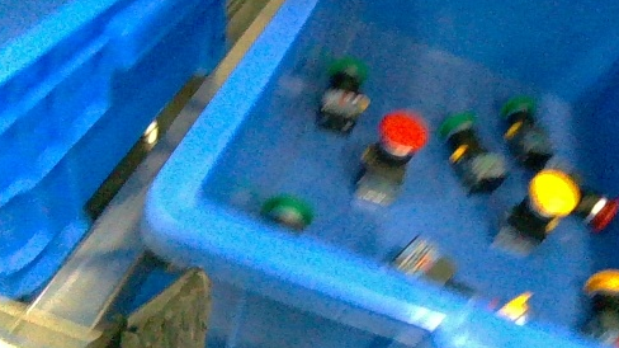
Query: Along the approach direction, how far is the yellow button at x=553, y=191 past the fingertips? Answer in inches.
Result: About 10.5 inches.
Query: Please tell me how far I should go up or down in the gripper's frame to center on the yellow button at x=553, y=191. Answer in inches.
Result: Down by 5.7 inches.
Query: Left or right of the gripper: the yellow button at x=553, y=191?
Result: Right!
